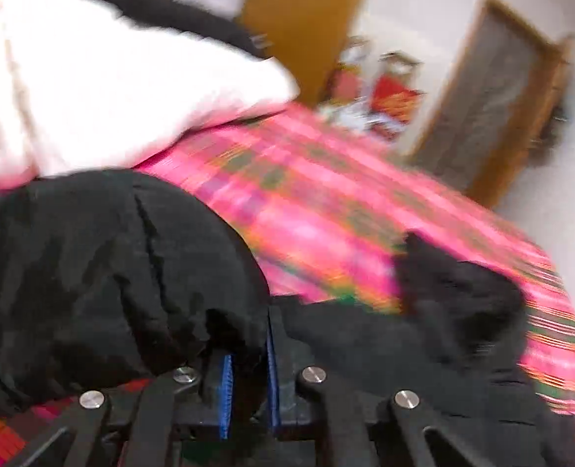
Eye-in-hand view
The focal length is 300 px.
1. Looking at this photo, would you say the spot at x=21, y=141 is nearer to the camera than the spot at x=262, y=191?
Yes.
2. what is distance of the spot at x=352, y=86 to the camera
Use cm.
The spot at x=352, y=86 sits about 218.6 centimetres away.
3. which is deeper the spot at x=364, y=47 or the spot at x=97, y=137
That would be the spot at x=364, y=47.
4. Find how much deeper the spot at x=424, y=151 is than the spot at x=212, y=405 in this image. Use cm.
by 268.7 centimetres
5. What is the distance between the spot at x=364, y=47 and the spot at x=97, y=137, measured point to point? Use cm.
My estimate is 248.4 centimetres.
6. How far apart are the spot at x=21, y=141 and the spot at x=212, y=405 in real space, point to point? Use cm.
That's roughly 37.5 centimetres.
